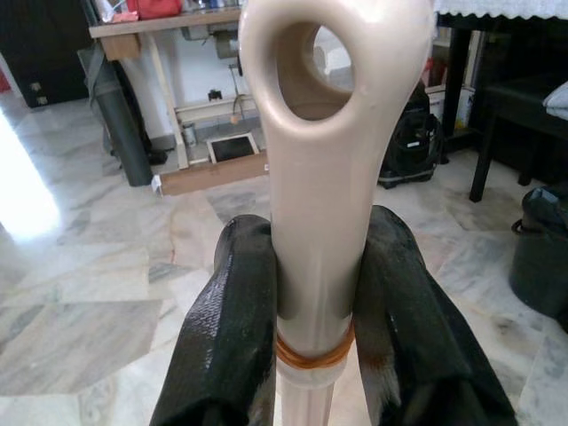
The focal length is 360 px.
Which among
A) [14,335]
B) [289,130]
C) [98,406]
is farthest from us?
[14,335]

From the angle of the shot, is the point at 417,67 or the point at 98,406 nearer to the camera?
the point at 417,67

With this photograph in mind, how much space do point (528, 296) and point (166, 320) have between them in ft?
3.390

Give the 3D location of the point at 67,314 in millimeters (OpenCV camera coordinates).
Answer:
(-697, 323, 1143)

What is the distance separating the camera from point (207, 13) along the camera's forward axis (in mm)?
1516

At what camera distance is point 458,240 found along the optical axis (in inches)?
49.88

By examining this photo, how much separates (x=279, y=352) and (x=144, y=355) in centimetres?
104.2

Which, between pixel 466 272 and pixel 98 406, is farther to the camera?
pixel 466 272

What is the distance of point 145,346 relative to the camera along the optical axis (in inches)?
39.98

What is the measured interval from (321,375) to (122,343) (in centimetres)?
109.4

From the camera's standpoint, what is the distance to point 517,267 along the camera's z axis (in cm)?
100.6

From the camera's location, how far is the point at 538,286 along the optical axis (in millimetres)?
952

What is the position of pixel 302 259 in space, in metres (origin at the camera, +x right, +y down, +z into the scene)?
(0.003, 0.010, 0.076)

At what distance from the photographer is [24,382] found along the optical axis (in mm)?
961

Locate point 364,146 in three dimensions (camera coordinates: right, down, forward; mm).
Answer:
(13, -11, 63)

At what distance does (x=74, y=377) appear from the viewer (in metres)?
0.957

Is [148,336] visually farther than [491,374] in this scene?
Yes

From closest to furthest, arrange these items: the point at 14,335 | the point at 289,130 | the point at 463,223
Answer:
the point at 289,130 < the point at 14,335 < the point at 463,223

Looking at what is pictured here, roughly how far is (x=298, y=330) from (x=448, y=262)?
121.6 cm

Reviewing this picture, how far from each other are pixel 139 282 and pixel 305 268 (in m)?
1.287

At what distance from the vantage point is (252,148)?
1.889 m

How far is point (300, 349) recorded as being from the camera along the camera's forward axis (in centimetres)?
9.5
